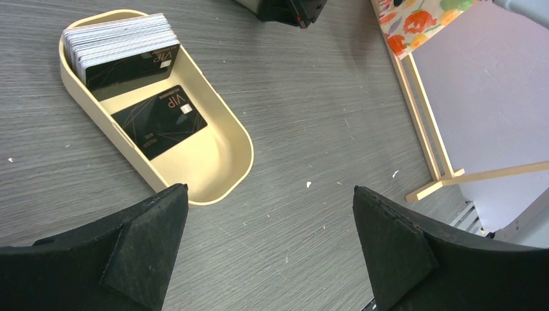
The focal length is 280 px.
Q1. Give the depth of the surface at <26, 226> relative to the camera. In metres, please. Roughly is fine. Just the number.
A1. 0.21

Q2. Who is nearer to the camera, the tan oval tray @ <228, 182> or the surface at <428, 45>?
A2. tan oval tray @ <228, 182>

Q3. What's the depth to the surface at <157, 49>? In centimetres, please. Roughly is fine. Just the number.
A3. 24

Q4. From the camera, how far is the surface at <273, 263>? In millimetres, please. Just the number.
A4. 325

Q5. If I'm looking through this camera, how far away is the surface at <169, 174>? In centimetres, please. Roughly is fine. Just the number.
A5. 27

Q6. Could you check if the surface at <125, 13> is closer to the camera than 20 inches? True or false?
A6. True

